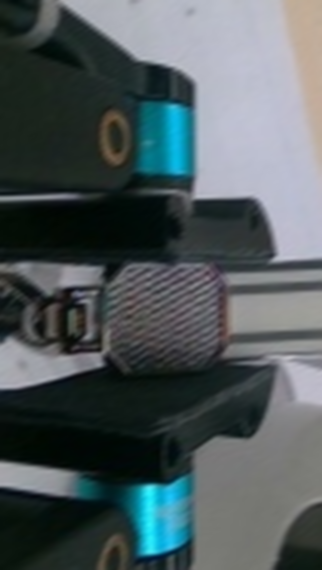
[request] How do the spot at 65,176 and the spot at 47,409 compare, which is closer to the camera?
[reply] the spot at 65,176
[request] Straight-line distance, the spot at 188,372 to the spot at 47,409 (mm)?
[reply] 27mm
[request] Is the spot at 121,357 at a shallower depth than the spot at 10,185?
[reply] no
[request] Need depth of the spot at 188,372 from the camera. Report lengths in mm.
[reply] 107mm
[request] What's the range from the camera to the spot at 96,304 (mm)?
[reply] 100mm
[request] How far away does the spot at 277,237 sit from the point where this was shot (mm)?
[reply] 369mm
